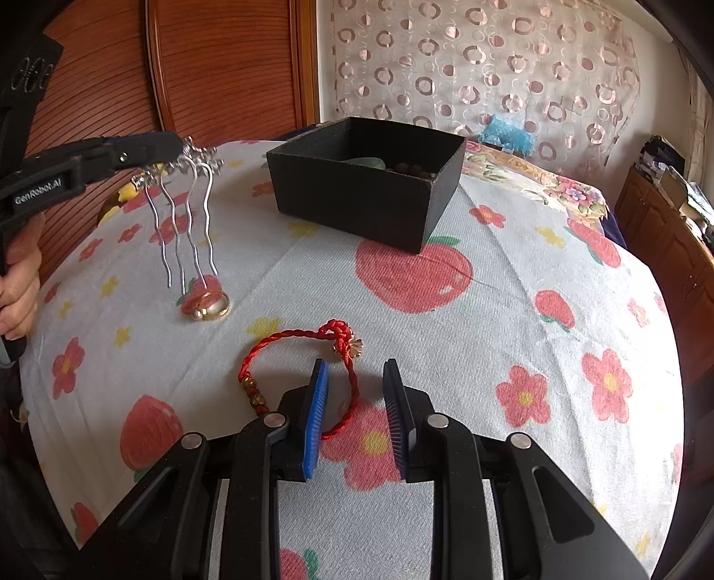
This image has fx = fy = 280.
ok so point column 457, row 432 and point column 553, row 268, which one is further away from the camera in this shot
point column 553, row 268
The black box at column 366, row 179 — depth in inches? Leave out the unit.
6.2
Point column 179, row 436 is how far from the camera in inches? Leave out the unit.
4.1
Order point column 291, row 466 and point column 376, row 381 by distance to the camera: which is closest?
point column 291, row 466
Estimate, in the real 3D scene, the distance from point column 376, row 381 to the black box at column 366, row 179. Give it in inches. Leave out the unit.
4.6
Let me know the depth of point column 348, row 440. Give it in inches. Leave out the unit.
4.3
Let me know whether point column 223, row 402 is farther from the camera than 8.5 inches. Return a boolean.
False
